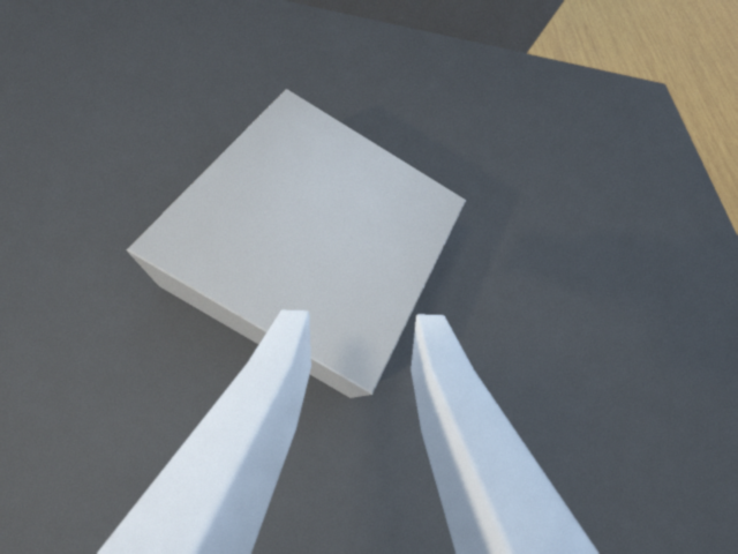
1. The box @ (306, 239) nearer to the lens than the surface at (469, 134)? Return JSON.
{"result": true}
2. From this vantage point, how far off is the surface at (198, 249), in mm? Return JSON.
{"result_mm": 157}
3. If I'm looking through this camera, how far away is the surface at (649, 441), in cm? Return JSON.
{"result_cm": 23.9}
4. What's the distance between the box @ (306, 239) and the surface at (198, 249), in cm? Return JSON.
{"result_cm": 4.8}
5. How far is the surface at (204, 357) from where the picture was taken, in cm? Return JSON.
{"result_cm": 18.8}
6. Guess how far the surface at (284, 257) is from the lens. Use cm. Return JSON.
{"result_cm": 16.6}
